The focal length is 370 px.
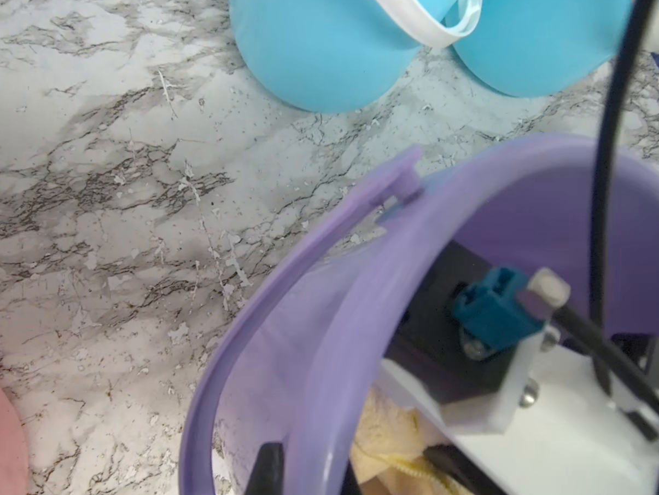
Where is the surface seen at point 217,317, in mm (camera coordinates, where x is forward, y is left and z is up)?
(276, 87, -51)

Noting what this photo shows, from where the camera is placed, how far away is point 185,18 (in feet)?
1.084

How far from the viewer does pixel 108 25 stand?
0.308 metres

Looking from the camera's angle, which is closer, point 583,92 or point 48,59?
point 48,59

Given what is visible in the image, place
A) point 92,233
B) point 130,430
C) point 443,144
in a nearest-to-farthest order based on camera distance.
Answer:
point 130,430 < point 92,233 < point 443,144

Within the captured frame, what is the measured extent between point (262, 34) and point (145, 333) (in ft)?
0.728

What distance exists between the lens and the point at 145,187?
28.3cm

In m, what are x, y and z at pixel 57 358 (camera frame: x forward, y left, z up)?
(0.238, 0.190, -0.073)

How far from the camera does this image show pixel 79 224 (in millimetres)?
263

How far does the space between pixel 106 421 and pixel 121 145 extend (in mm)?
196

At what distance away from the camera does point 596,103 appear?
1.491 feet

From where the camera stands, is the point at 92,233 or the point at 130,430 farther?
the point at 92,233

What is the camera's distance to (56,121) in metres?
0.275

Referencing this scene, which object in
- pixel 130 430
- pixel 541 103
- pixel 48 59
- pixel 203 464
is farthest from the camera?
pixel 541 103

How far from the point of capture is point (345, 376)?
71 millimetres

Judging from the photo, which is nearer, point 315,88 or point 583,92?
point 315,88

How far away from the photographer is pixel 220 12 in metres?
0.342

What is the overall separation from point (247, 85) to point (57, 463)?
0.309 meters

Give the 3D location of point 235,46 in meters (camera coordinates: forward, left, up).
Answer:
(0.337, 0.089, 0.175)

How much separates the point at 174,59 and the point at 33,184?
0.500ft

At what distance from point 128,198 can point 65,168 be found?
0.053m

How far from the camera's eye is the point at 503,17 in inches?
12.88

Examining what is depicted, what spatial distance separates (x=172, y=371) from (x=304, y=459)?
225 millimetres
